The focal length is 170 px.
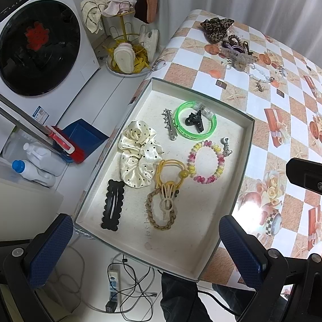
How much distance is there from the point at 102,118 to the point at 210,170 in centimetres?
83.6

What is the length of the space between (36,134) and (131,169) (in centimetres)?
57.8

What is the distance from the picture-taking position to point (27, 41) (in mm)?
435

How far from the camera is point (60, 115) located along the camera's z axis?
90.1cm

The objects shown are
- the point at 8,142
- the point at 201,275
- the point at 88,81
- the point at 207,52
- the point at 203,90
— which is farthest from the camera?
the point at 88,81

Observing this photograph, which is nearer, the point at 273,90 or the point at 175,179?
the point at 175,179

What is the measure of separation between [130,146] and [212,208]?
165 mm

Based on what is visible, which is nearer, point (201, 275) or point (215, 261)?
point (201, 275)

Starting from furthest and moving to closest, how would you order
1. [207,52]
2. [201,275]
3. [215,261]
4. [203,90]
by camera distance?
[207,52] → [203,90] → [215,261] → [201,275]

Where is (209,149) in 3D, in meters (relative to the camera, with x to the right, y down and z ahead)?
(0.085, -0.021, 0.298)

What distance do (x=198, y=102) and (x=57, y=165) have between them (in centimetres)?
78.0

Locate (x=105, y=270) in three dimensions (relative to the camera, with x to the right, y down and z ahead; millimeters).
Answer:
(-264, 542, 709)

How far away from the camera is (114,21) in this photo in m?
0.952

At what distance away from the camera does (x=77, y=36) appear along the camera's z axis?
68.2cm

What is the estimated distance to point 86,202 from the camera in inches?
9.92

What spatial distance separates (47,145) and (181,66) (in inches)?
26.54

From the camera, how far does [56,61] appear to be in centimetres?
65.8

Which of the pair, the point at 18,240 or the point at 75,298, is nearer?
the point at 18,240

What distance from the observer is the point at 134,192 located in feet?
0.899

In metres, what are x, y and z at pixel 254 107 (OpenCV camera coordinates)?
(0.208, -0.119, 0.335)

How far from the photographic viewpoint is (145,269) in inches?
28.40

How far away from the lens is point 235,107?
1.096 ft

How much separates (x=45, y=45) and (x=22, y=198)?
0.686 metres
